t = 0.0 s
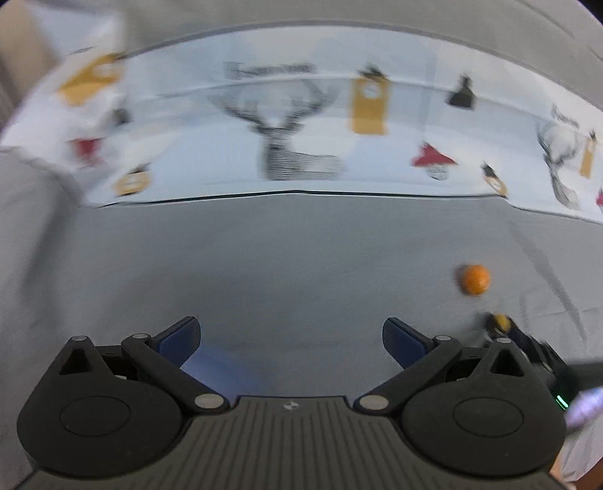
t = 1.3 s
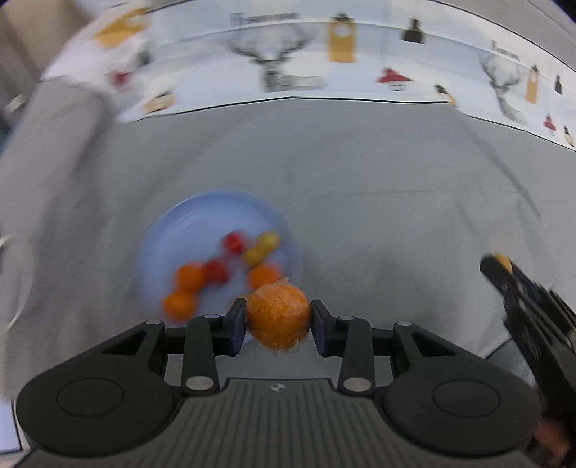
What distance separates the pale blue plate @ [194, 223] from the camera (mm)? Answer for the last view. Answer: Roughly 341 mm
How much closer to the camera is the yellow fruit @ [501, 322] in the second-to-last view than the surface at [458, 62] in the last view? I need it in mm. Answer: 177 mm
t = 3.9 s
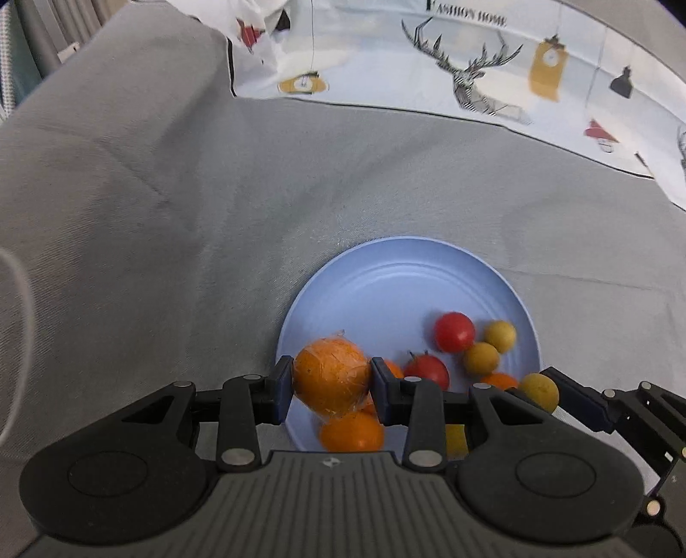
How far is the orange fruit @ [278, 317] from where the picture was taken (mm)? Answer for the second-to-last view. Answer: Roughly 128 mm
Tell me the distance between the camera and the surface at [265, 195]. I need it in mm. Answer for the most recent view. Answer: Roughly 279 mm
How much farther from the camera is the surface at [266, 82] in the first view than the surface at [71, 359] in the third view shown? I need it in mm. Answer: 240 mm
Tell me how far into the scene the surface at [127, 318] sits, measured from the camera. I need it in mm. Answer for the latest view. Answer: Roughly 181 mm
